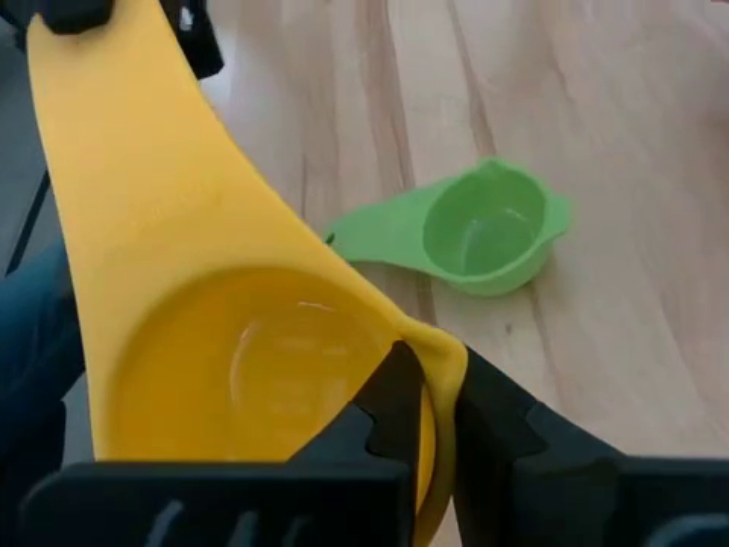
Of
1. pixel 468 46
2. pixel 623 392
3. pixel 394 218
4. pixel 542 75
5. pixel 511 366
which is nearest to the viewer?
pixel 623 392

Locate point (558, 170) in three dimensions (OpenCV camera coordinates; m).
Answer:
(0.098, -0.052, 0.247)

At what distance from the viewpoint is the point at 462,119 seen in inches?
11.32

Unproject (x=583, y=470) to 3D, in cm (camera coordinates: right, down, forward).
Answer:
(1.9, 1.7, 4.1)

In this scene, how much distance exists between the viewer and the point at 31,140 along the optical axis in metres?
2.375

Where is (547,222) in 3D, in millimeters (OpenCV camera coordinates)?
(74, -20, 197)

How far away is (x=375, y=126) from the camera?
314mm

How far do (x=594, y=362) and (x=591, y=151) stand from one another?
110 mm

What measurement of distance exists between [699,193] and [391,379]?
20.0 cm

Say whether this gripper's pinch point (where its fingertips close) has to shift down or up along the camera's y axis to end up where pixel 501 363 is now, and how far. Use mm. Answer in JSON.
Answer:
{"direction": "down", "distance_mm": 20}

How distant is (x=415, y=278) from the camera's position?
0.819 ft

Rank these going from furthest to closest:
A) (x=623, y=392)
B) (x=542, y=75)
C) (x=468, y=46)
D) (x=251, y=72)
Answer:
(x=251, y=72) → (x=468, y=46) → (x=542, y=75) → (x=623, y=392)

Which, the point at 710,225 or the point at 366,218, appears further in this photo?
the point at 366,218

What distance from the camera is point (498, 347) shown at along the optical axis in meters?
0.217

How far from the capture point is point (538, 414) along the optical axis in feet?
0.229

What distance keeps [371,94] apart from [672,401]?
0.250m

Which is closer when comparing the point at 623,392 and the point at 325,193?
the point at 623,392

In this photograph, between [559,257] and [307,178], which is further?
[307,178]

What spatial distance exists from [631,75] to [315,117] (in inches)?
7.69

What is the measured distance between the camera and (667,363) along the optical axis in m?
0.187

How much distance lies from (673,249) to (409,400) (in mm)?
183

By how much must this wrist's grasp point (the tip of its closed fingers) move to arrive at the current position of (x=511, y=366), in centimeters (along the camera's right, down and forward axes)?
(5.1, 2.1, 10.2)

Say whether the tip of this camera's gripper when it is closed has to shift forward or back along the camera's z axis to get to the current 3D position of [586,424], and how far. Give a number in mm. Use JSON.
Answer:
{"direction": "forward", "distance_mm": 80}

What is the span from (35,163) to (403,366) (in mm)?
2665

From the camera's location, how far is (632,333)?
19.7 centimetres

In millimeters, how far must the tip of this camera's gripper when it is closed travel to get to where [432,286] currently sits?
138

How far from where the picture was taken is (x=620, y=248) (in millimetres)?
216
